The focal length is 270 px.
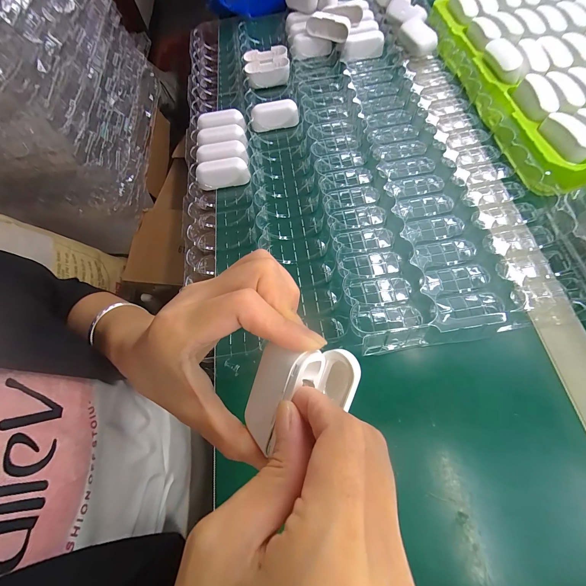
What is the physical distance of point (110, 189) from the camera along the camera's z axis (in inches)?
30.11

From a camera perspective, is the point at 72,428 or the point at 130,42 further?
the point at 130,42

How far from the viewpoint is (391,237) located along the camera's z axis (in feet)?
0.98

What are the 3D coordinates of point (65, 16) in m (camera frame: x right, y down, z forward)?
(-0.479, -0.582, 0.577)

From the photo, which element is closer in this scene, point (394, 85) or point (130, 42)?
point (394, 85)

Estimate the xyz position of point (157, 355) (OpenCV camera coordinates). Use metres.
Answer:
(-0.069, 0.032, 0.140)

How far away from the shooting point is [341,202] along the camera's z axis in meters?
0.32

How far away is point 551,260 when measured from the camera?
270 mm

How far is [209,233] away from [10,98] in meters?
0.51

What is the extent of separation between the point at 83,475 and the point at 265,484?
16.9 centimetres

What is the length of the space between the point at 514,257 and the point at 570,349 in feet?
0.31

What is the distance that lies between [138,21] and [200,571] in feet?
9.47

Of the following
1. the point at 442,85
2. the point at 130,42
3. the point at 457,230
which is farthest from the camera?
the point at 130,42

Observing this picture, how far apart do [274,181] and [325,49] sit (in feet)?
0.90

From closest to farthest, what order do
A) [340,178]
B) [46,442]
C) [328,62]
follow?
[46,442], [340,178], [328,62]

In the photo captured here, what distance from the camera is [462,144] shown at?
0.34 m

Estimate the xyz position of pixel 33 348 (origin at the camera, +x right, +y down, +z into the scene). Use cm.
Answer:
(-18.7, 4.0, 19.7)

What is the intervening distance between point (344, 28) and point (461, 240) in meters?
0.37

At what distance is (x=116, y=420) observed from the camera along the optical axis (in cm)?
26.6

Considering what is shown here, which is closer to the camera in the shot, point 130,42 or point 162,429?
point 162,429

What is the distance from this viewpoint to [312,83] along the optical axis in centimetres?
41.6

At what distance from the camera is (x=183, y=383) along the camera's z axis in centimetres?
14.7

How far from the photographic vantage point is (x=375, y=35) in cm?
41.2
